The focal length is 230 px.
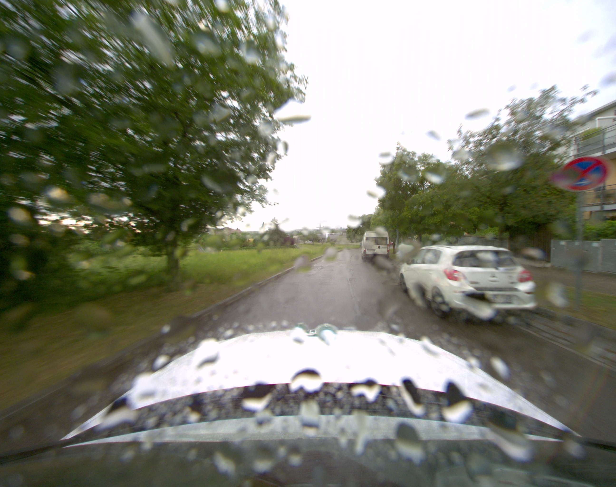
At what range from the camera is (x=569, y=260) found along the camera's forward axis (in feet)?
32.9

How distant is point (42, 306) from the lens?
4966 millimetres

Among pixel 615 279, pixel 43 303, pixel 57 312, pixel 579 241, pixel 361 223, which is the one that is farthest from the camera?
pixel 361 223

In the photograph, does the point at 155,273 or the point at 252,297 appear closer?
the point at 252,297

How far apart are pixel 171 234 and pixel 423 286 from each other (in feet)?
21.5

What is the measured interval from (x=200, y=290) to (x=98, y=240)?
3.04m

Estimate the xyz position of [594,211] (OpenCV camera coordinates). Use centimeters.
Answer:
(1553, -164, 1267)

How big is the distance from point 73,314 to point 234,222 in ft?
19.5

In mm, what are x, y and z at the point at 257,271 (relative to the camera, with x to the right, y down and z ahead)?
(-2686, 1448, 11325)

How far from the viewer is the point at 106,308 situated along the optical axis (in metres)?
5.08

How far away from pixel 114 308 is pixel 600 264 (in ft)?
51.9

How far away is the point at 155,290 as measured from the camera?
665 cm

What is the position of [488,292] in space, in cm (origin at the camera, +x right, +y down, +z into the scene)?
(322, 92, 423)

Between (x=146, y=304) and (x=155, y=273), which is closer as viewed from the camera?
(x=146, y=304)

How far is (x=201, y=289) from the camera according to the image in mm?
6956

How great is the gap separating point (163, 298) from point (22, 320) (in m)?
2.23

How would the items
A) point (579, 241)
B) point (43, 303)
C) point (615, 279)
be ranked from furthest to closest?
1. point (579, 241)
2. point (615, 279)
3. point (43, 303)

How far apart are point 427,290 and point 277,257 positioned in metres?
11.1

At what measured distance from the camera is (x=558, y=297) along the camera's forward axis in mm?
4902

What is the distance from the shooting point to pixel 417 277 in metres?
5.87

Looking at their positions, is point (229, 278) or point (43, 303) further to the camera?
point (229, 278)

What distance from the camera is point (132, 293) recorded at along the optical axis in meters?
6.35

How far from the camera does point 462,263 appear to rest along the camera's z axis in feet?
14.6
